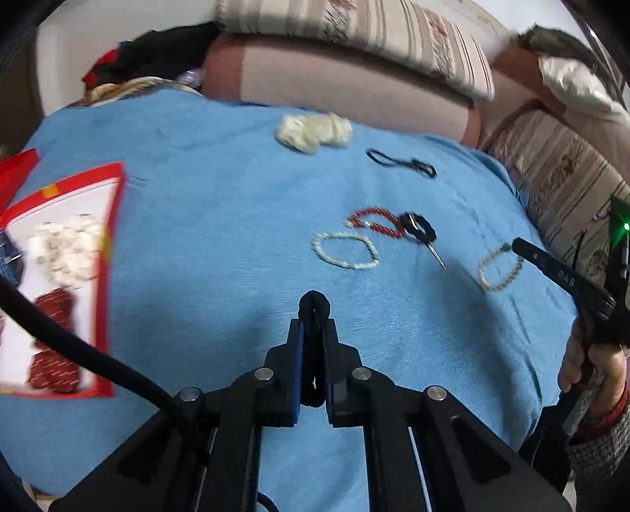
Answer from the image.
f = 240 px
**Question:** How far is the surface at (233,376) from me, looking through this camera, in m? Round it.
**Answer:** 0.15 metres

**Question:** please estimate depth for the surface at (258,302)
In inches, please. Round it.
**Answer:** 8 inches

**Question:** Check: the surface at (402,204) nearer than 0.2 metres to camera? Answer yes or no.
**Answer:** no

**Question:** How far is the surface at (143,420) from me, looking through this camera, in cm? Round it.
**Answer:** 11 centimetres

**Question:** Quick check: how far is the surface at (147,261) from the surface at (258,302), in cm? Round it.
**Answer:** 11 centimetres

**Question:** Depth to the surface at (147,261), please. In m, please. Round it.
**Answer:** 0.18 metres

